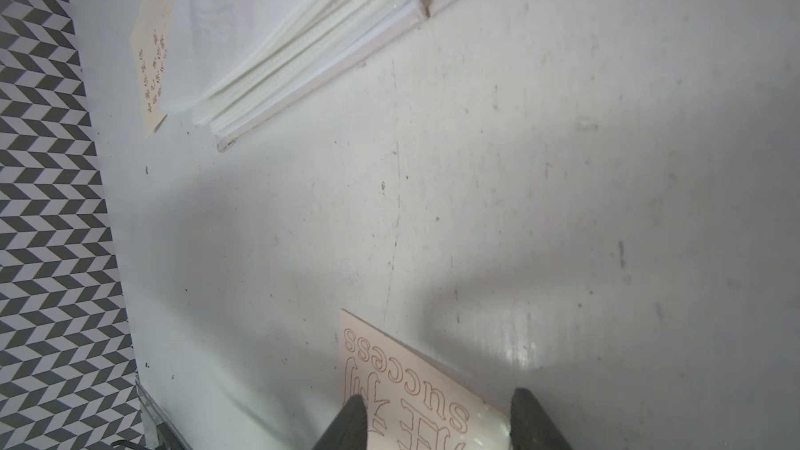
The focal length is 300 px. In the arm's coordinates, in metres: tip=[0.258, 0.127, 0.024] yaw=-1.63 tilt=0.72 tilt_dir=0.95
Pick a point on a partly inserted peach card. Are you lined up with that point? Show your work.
Partly inserted peach card: at (438, 435)
Going straight down, the gripper lands at: (452, 377)
Error right in the image ≈ -0.006 m
Error up in the image ≈ -0.025 m
Image right, in the arm's axes = (cos(yaw), sin(yaw)) = (cos(-1.63), sin(-1.63)) = (-0.059, -0.998)
Image up, in the arm's axes = (-sin(yaw), cos(yaw)) = (0.998, -0.059)
Move = error right × image right + error up × image up = -0.006 × (-0.059, -0.998) + (-0.025) × (0.998, -0.059) = (-0.025, 0.007) m
Goal = tip + move = (0.258, 0.127) + (-0.025, 0.007) = (0.233, 0.134) m
Distance to move = √((-0.025)² + 0.007²) = 0.026 m
Lined up (within 0.02 m)? 0.026 ≥ 0.02, so no
